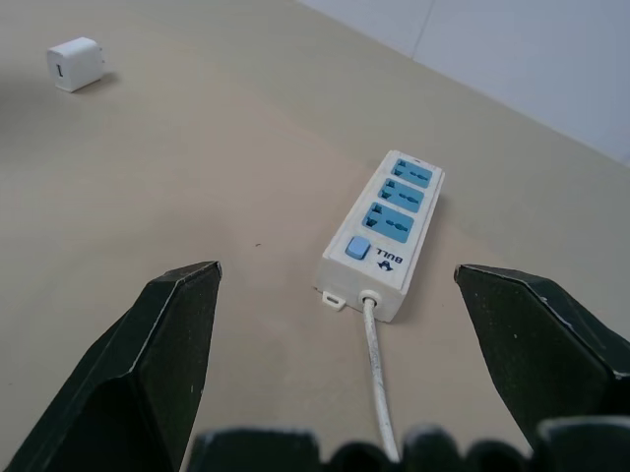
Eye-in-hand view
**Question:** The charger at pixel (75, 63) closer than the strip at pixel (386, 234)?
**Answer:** no

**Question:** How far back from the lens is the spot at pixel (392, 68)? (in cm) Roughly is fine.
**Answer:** 59 centimetres

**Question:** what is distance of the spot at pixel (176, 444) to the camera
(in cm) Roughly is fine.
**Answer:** 7 centimetres

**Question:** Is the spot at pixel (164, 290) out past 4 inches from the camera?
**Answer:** no

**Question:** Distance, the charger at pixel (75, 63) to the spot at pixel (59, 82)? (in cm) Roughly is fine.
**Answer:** 3 centimetres

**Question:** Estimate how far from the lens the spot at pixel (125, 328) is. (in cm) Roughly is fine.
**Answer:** 6 centimetres

